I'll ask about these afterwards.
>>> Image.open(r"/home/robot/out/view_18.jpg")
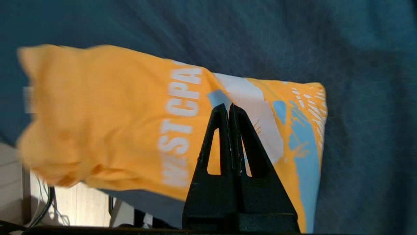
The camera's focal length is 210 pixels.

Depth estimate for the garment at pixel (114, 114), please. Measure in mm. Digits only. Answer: 188
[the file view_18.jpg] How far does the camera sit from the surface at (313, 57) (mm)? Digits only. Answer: 201
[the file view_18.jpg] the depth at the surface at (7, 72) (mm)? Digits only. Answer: 275
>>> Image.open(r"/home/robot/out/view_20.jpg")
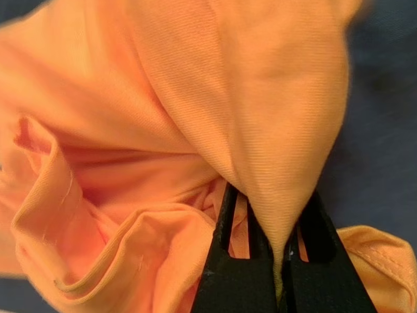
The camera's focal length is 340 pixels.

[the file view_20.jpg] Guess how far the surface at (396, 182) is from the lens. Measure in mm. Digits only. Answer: 124
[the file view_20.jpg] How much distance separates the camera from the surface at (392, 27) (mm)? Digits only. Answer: 112
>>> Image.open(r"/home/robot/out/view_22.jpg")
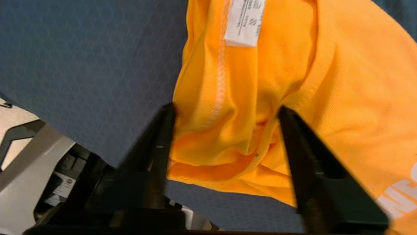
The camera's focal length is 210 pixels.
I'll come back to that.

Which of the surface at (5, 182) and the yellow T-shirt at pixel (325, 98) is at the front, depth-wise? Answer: yellow T-shirt at pixel (325, 98)
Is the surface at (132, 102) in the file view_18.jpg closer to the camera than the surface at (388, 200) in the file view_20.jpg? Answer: No
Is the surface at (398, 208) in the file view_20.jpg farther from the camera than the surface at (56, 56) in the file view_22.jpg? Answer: No
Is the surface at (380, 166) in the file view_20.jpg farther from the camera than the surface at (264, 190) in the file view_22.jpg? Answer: No
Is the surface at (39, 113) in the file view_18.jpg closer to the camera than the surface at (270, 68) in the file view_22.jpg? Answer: No
